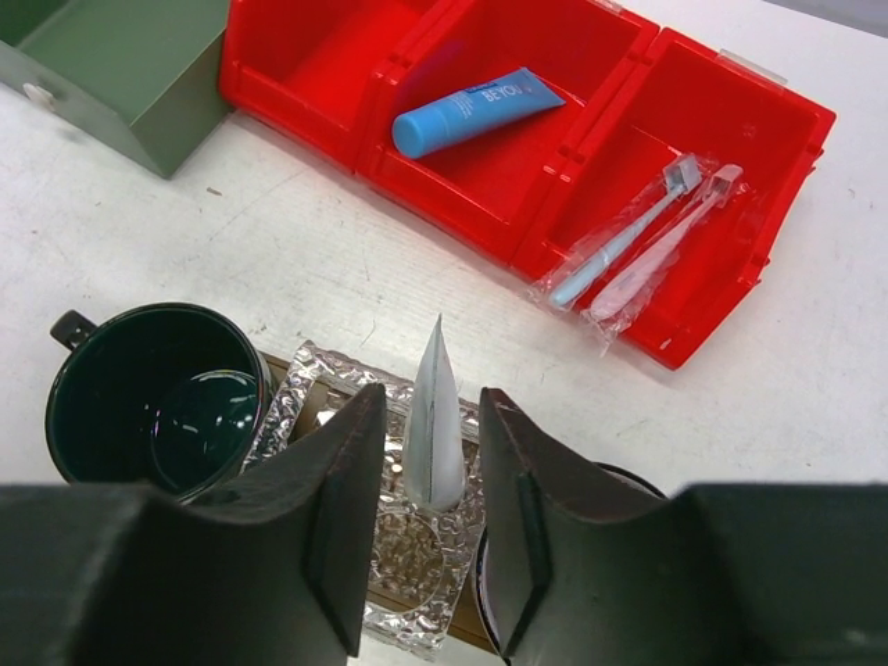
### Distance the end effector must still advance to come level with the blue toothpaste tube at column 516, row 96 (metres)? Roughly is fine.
0.29 metres

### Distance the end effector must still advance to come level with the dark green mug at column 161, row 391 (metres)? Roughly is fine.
0.08 metres

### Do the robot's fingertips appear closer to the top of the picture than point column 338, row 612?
yes

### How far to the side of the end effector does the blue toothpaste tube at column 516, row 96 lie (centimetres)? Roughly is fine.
right: 6 centimetres

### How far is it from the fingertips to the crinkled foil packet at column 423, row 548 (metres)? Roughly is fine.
0.09 metres

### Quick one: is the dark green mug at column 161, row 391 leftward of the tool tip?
yes

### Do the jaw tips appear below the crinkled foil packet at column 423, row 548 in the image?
no

